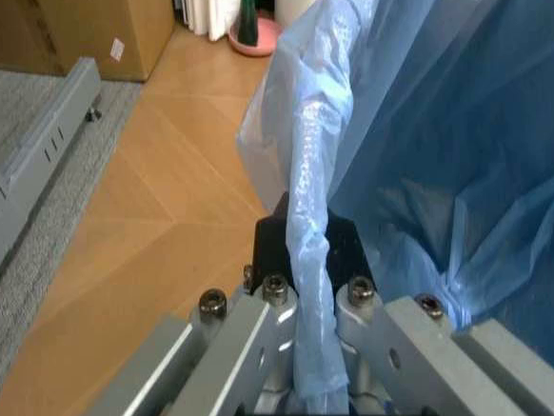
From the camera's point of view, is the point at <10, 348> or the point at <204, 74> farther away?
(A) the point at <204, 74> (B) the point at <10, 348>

A

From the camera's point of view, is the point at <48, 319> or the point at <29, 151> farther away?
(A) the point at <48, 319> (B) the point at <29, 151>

B

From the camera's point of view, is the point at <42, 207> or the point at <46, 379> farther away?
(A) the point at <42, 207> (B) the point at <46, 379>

A

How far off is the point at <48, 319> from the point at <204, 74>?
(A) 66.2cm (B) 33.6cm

A

